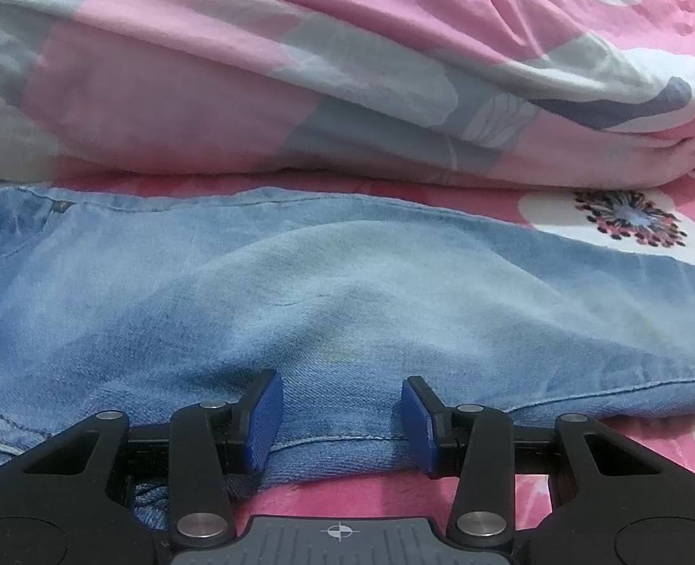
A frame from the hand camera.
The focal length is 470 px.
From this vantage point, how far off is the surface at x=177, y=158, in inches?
12.0 inches
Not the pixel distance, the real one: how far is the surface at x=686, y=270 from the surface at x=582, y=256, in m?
0.094 meters
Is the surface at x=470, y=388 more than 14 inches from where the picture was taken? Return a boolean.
false
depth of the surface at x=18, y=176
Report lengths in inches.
11.5 inches
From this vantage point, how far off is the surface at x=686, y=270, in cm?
27.7 centimeters
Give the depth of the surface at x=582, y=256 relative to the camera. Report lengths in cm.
27.6 centimeters
